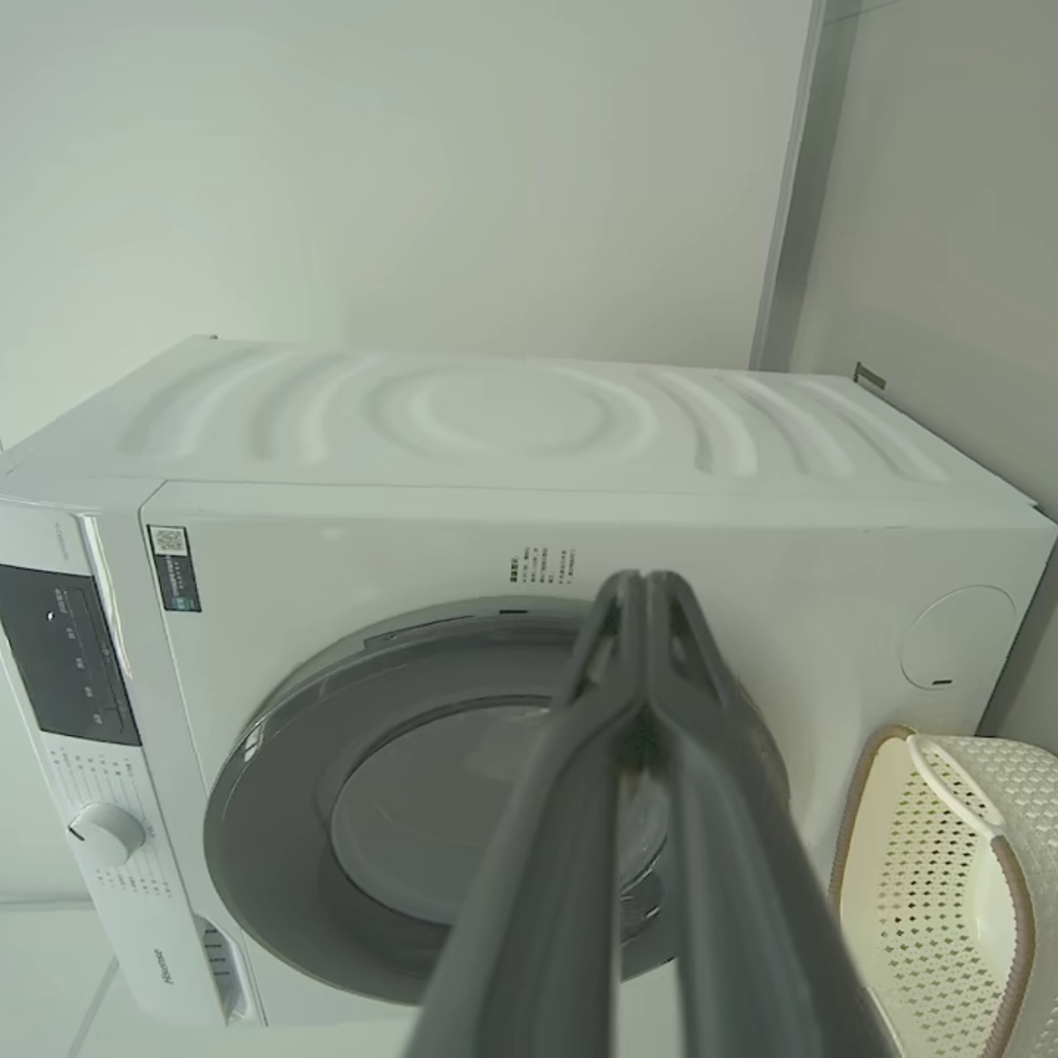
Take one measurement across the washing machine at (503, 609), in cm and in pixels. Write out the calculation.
Physical span: about 85.0 cm
Endpoints: (43, 766), (961, 455)
Span in the image = sqrt((961 - 43)^2 + (766 - 455)^2) = 969 px
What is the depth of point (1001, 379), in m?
0.679
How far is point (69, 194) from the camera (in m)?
0.950
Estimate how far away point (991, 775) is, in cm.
57.8
